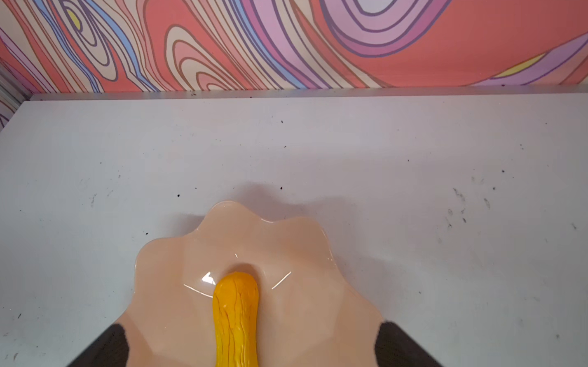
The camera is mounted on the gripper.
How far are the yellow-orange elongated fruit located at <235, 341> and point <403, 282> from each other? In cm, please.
18.2 centimeters
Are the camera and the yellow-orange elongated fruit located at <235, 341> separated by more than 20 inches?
no
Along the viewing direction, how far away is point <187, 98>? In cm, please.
50.4 centimeters
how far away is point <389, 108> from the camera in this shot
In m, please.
0.436 meters
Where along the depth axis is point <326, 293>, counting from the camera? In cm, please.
27.4 centimeters
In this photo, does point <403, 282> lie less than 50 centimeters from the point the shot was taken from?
yes
